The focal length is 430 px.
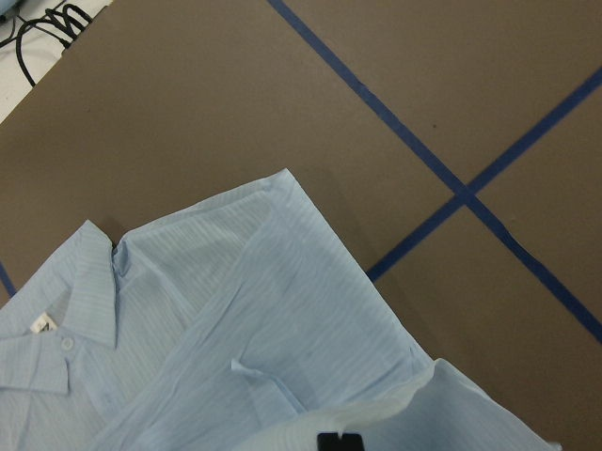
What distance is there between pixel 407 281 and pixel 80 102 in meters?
0.384

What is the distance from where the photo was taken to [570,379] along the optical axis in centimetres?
30.3

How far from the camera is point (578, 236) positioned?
0.314m

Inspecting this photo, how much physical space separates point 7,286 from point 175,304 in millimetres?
206

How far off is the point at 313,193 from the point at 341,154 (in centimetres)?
4.1

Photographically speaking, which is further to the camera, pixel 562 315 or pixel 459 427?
pixel 562 315

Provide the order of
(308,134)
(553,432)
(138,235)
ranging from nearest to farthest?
(553,432) < (308,134) < (138,235)

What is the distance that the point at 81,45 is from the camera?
47.4cm

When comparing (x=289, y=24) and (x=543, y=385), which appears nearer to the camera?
(x=543, y=385)

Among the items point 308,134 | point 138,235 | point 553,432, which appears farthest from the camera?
point 138,235

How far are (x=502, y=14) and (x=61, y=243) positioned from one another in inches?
18.17

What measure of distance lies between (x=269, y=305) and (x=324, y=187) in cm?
11.2

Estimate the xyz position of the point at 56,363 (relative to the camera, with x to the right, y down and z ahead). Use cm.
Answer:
(-24.2, 13.8, 42.9)

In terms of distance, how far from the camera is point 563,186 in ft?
1.053

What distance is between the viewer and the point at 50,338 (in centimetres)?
43.5

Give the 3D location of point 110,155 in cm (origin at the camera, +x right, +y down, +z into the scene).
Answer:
(-19.6, -7.0, 44.4)

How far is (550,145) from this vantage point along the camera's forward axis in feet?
1.073

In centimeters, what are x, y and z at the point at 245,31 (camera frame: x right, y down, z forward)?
(-5.5, -18.5, 41.7)

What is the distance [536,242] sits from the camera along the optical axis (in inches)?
12.64

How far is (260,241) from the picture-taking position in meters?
0.380

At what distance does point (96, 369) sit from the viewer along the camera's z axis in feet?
1.356

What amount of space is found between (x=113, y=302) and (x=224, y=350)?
0.126 meters
